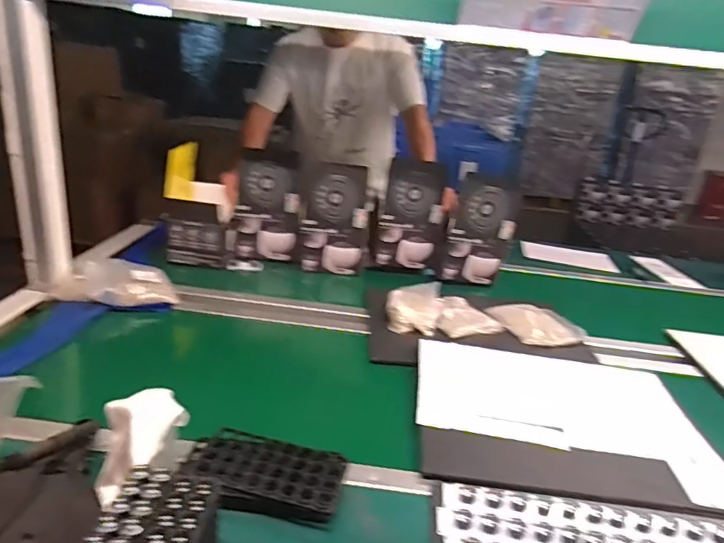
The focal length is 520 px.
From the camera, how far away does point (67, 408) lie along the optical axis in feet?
4.050

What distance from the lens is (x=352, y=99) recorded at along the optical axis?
1.666 m

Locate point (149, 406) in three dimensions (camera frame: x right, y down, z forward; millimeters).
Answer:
(-266, 170, 659)

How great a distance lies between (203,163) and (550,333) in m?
2.130

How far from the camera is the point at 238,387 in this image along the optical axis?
55.41 inches

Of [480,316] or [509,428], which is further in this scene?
[480,316]

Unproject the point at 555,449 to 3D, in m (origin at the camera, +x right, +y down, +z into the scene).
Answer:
(0.303, 0.279, 0.823)

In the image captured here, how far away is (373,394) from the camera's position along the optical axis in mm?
1365

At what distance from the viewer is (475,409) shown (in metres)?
0.882

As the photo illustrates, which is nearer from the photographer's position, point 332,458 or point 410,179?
point 332,458

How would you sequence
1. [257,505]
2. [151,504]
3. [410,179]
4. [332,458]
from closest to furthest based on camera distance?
[151,504] < [257,505] < [332,458] < [410,179]

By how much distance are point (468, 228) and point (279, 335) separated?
57.7 cm

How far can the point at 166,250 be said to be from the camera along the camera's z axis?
1.362 m

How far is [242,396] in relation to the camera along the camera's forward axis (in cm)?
141.0

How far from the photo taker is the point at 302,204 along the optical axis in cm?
137.4

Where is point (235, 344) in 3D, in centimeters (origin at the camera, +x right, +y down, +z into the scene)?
(-33.9, 19.6, 141.1)

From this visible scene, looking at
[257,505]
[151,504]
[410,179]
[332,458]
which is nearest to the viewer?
[151,504]

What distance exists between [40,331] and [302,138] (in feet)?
3.260

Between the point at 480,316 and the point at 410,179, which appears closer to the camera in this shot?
the point at 480,316

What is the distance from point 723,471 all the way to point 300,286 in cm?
98.9

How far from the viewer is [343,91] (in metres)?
1.656

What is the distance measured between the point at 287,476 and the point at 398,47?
4.457 ft

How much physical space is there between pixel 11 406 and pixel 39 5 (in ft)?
2.568
